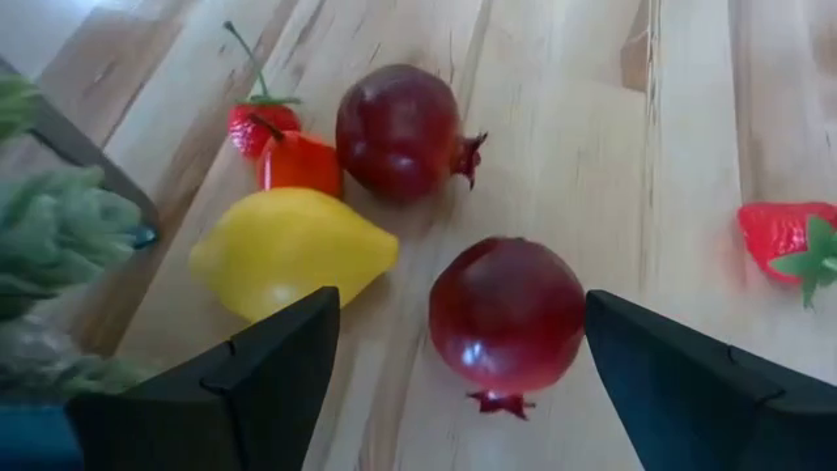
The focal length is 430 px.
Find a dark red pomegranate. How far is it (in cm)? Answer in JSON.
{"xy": [506, 293], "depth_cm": 12.3}
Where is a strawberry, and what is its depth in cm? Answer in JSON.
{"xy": [786, 228], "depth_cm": 16.2}
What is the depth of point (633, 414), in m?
0.084
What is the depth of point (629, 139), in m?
0.206
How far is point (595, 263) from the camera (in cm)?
17.9
